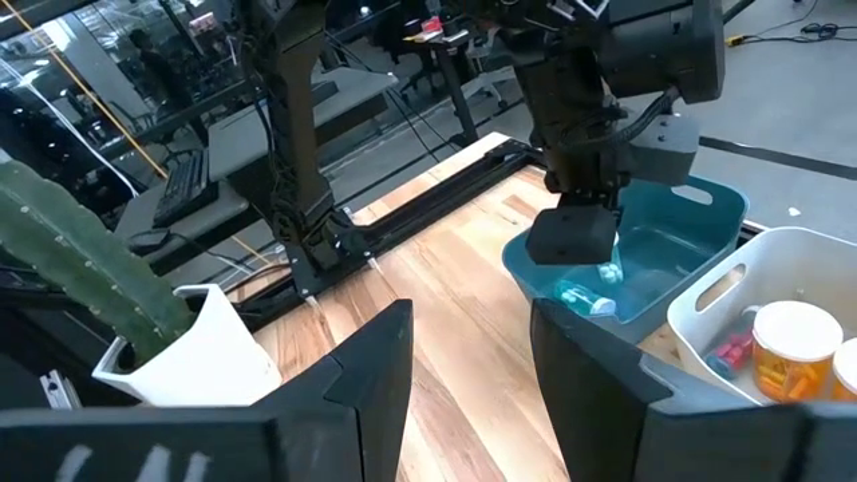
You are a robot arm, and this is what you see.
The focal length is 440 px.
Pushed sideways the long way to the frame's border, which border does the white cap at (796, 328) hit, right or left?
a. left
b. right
a. left
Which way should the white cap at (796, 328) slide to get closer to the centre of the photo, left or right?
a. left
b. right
a. left
